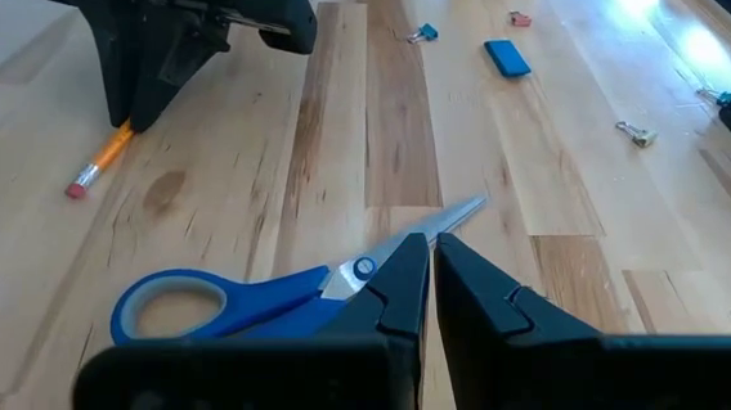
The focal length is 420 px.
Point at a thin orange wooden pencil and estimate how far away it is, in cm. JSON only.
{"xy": [106, 157], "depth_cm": 23.5}
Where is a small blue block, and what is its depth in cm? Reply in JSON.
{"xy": [511, 64], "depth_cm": 32.0}
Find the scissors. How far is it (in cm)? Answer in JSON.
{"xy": [279, 307], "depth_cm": 18.3}
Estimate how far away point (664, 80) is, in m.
0.332
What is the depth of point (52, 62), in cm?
29.4
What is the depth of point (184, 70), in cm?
25.5
